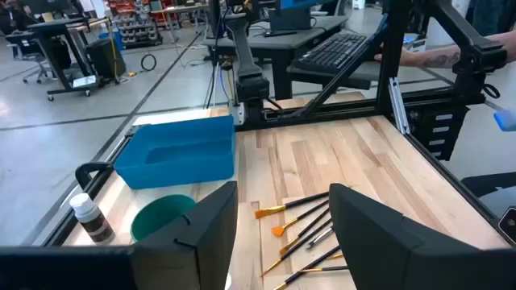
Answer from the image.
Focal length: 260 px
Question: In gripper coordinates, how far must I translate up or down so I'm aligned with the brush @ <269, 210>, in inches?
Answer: It's 8.5 inches down in the gripper's frame.

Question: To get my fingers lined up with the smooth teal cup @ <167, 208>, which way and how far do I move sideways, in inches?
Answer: Approximately 5.6 inches left.

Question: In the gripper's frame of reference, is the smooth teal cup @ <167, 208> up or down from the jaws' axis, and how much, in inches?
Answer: It's 5.9 inches down.

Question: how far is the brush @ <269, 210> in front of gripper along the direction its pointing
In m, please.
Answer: About 0.313 metres.

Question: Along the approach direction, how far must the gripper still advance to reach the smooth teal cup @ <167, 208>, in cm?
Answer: Estimated 21.7 centimetres.

